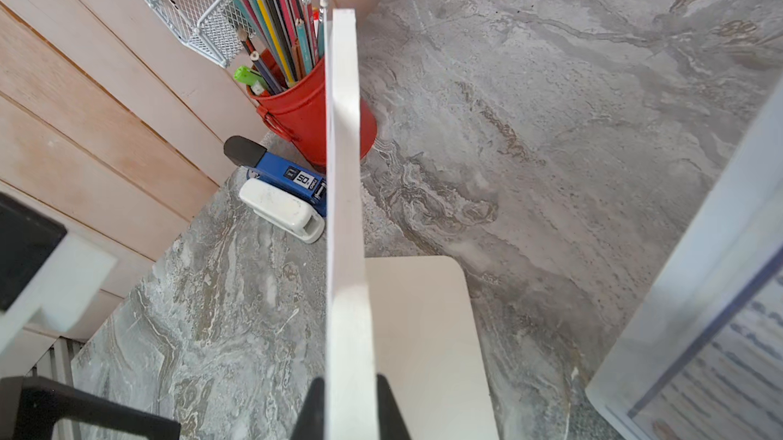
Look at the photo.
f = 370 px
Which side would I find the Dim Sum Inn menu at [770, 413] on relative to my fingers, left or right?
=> Easy: right.
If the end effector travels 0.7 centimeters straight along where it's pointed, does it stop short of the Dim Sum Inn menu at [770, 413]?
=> Yes
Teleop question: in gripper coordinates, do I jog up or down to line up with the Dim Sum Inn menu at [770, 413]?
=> Move down.
